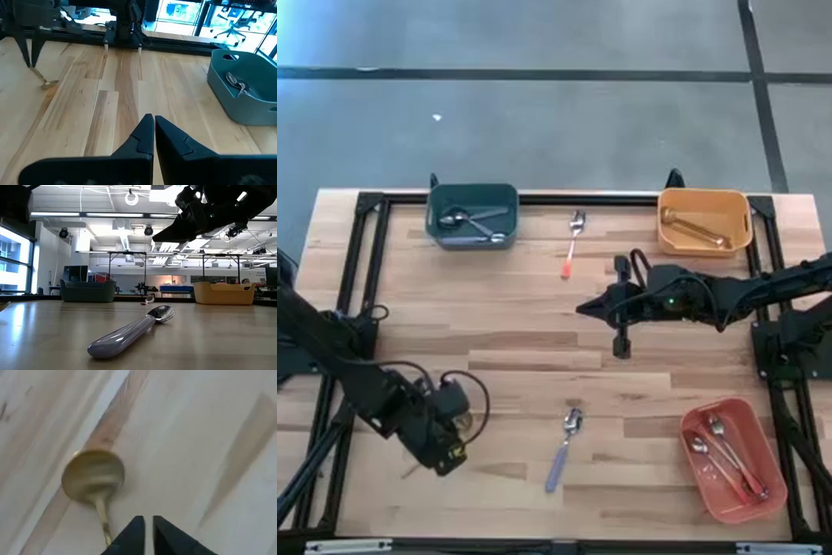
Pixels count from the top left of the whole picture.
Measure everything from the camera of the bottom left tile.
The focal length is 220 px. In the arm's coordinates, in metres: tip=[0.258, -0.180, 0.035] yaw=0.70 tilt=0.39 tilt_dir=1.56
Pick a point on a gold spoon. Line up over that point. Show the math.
Gold spoon: pixel (93, 478)
Spot straight below the gripper: (128, 512)
Offset right in the picture ≈ -0.025 m
Offset up in the picture ≈ 0.023 m
Picture right, in the arm's axes = (cos(yaw), sin(yaw)) = (cos(0.70), sin(0.70)) = (0.765, 0.644)
Picture up, in the arm's axes = (-sin(yaw), cos(yaw)) = (-0.644, 0.765)
Move = offset right × picture right + offset up × picture up = -0.025 × (0.765, 0.644) + 0.023 × (-0.644, 0.765) = (-0.034, 0.001) m
New position = tip + move = (0.258, -0.180) + (-0.034, 0.001) = (0.224, -0.179) m
Length of the move = √((-0.034)² + 0.001²) = 0.034 m
Lined up to begin with (within 0.02 m)? 0.034 ≥ 0.02, so no
